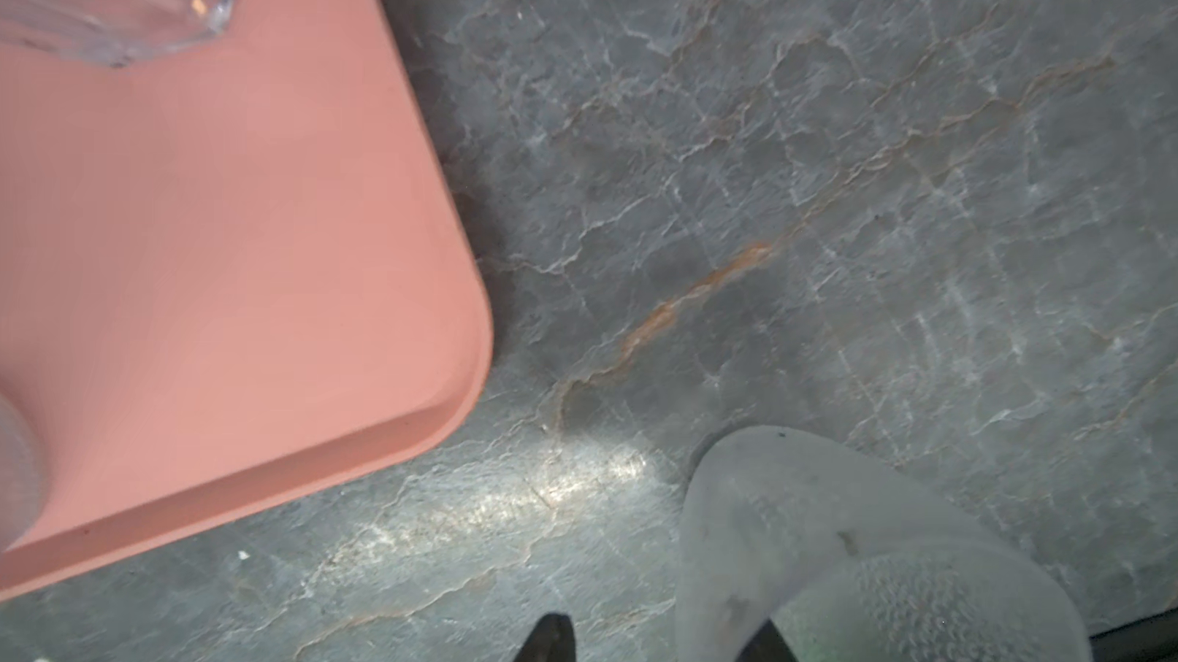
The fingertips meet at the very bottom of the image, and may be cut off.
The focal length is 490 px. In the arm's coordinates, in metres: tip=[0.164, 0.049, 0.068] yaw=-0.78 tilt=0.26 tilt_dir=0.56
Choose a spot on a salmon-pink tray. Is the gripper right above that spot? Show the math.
Salmon-pink tray: pixel (231, 323)
Going straight down, the gripper lands at: (634, 479)
Offset right in the picture ≈ -0.108 m
Offset up in the picture ≈ 0.049 m
Picture right, in the arm's axes = (cos(yaw), sin(yaw)) = (cos(-0.78), sin(-0.78)) = (0.711, -0.703)
Picture up, in the arm's axes = (-sin(yaw), cos(yaw)) = (0.703, 0.711)
Move = offset right · picture right + offset up · picture up = -0.108 · (0.711, -0.703) + 0.049 · (0.703, 0.711) = (-0.042, 0.111) m
New position = tip + move = (0.164, 0.049) + (-0.042, 0.111) = (0.122, 0.160) m
Length of the move = √((-0.042)² + 0.111²) = 0.119 m
Lined up (within 0.02 m)? 0.119 ≥ 0.02, so no
